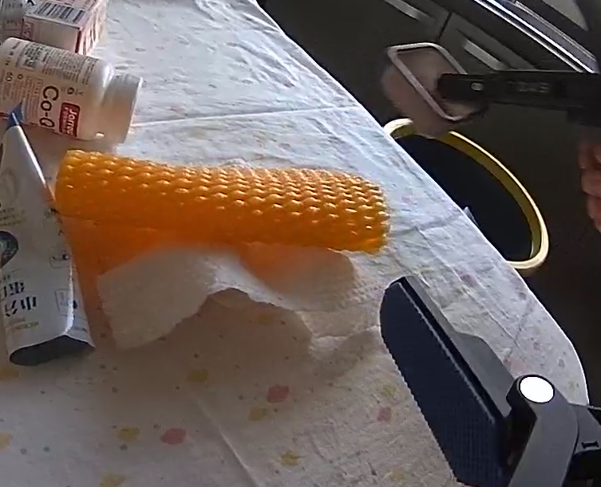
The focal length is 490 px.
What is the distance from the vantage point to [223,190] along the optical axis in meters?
0.195

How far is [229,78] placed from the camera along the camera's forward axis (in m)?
0.373

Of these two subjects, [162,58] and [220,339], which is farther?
[162,58]

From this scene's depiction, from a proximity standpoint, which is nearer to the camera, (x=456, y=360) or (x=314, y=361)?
(x=456, y=360)

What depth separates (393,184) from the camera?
36.2 centimetres

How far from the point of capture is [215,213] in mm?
191

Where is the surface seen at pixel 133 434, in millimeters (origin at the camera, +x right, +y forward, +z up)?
(-57, 166, -73)

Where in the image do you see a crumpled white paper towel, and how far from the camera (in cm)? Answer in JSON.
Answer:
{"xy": [184, 298], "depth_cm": 17.7}

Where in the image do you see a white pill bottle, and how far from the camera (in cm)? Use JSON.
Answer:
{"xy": [61, 99], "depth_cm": 22.2}

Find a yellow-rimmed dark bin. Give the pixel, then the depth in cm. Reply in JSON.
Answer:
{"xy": [531, 218], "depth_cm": 54.6}

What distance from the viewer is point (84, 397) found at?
166 millimetres

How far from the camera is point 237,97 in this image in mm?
356

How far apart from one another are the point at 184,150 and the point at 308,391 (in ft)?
0.533

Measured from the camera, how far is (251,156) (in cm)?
31.1

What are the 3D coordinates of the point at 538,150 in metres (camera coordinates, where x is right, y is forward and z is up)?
(0.431, 0.793, 0.141)

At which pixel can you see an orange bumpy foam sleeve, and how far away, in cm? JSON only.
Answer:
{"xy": [224, 206], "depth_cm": 19.2}

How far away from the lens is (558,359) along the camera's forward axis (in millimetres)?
304

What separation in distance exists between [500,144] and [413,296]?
0.822 meters

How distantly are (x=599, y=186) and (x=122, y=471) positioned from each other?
0.303 metres

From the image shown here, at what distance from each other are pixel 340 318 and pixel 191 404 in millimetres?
85

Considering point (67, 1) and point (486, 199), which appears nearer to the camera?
point (67, 1)
